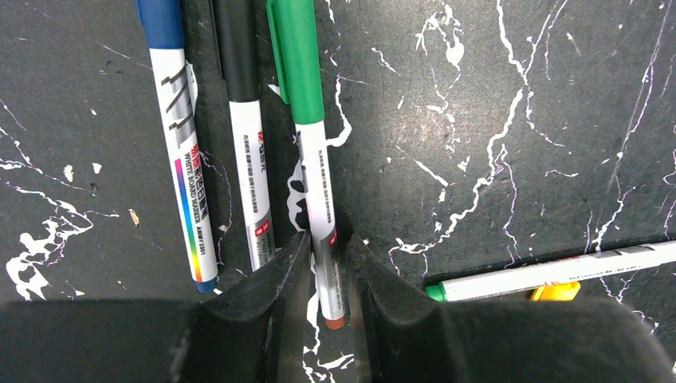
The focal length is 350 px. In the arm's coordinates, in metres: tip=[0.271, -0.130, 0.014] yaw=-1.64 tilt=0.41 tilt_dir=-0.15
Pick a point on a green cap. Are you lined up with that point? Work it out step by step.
Green cap: at (289, 32)
Going straight down, the gripper lands at: (327, 238)
Error right in the picture ≈ -0.010 m
Error up in the picture ≈ 0.082 m
Picture right, in the arm's axes = (cos(yaw), sin(yaw)) = (cos(-1.64), sin(-1.64)) = (-0.069, -0.998)
Picture up, in the arm's axes = (-sin(yaw), cos(yaw)) = (0.998, -0.069)
Move = error right × picture right + error up × picture up = -0.010 × (-0.069, -0.998) + 0.082 × (0.998, -0.069) = (0.083, 0.004) m
Goal = tip + move = (0.271, -0.130) + (0.083, 0.004) = (0.354, -0.126) m
Length of the move = √(0.083² + 0.004²) = 0.083 m
Lined up (within 0.02 m)? 0.083 ≥ 0.02, so no
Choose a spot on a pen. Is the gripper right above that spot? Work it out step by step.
Pen: at (186, 173)
Going straight down, the gripper lands at: (327, 238)
Error right in the picture ≈ -0.050 m
Error up in the picture ≈ 0.036 m
Picture right, in the arm's axes = (cos(yaw), sin(yaw)) = (cos(-1.64), sin(-1.64)) = (-0.069, -0.998)
Picture up, in the arm's axes = (-sin(yaw), cos(yaw)) = (0.998, -0.069)
Move = error right × picture right + error up × picture up = -0.050 × (-0.069, -0.998) + 0.036 × (0.998, -0.069) = (0.039, 0.047) m
Goal = tip + move = (0.271, -0.130) + (0.039, 0.047) = (0.310, -0.083) m
Length of the move = √(0.039² + 0.047²) = 0.061 m
Lined up (within 0.02 m)? 0.061 ≥ 0.02, so no
